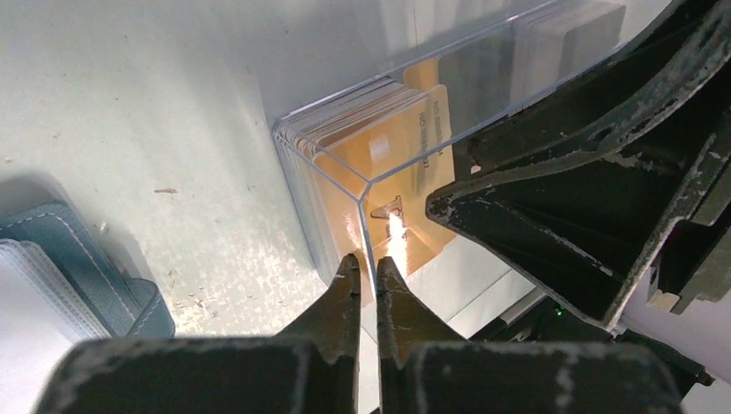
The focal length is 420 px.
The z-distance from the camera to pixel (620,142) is 10.6 cm.
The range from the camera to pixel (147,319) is 14.1 cm.
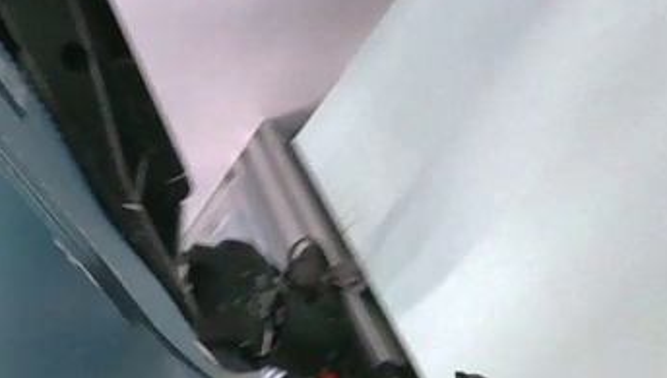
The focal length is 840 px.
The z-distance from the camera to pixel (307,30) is 87.7 cm.
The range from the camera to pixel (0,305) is 19.1 cm.
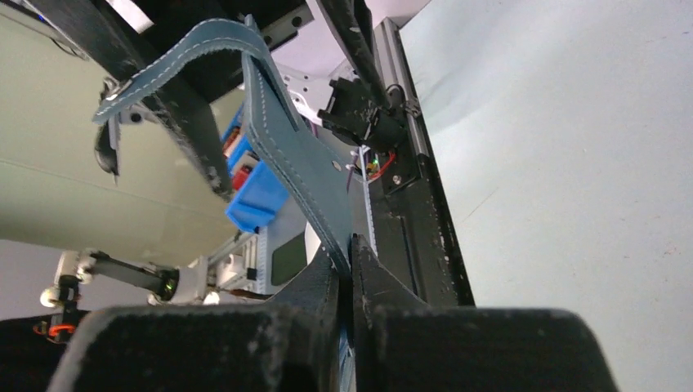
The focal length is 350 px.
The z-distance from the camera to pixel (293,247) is 73.4 cm.
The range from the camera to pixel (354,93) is 51.1 cm.
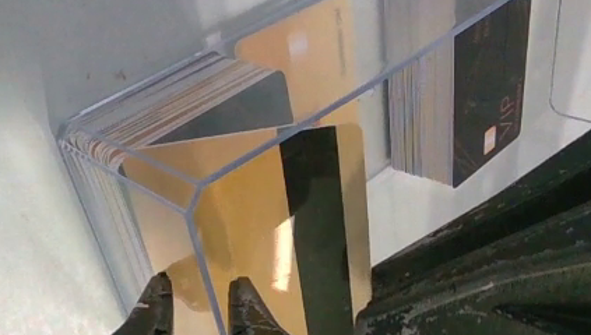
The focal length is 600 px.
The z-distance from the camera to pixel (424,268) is 15.1 cm.
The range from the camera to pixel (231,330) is 11.3 cm.
